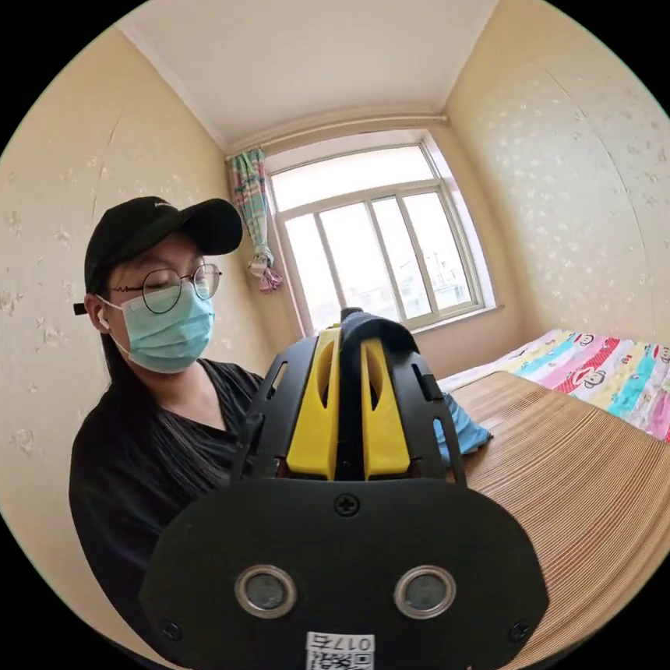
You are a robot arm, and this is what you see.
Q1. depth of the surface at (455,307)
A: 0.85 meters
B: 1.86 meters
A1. B: 1.86 meters

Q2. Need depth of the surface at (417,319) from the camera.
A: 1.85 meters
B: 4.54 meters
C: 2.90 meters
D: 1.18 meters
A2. A: 1.85 meters

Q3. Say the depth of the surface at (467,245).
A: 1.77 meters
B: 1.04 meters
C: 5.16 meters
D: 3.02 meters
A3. A: 1.77 meters

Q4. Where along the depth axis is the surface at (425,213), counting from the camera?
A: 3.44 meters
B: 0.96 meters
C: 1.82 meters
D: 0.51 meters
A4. C: 1.82 meters

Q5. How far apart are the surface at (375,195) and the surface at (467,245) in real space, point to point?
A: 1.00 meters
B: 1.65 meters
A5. A: 1.00 meters

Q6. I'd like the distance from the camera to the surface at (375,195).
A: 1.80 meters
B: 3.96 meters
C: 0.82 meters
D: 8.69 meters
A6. A: 1.80 meters

